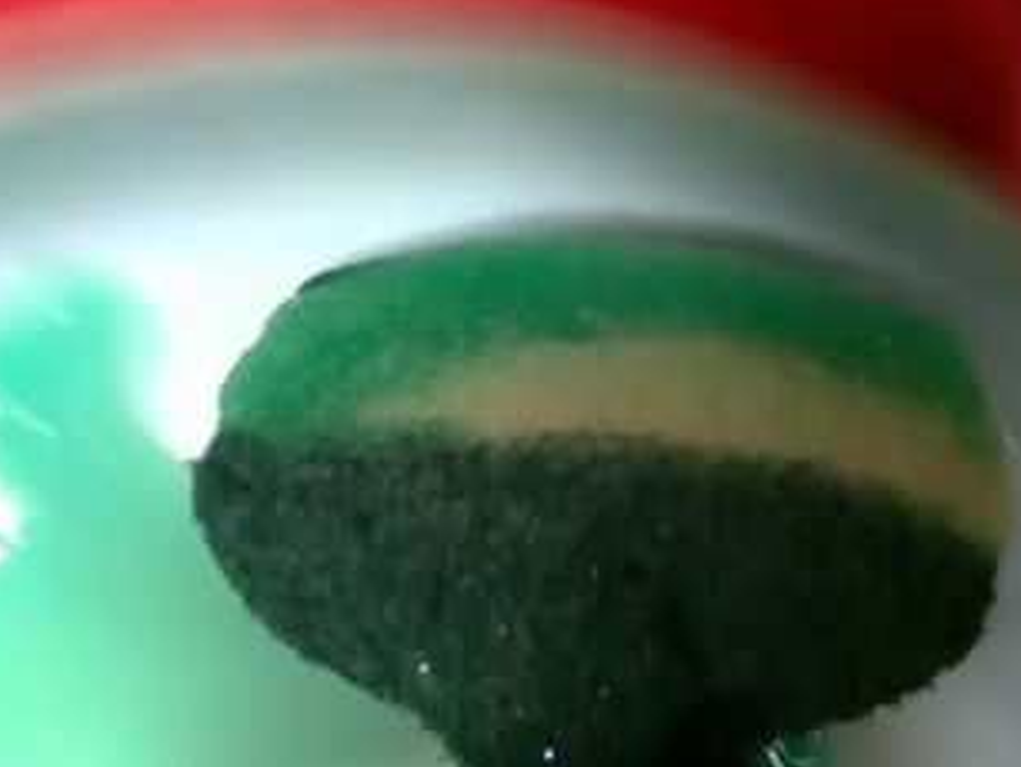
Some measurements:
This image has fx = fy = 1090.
Measured along its longest side, the sponge is about 6.6 cm.
The span of the sponge from edge to edge is 4.2 cm.
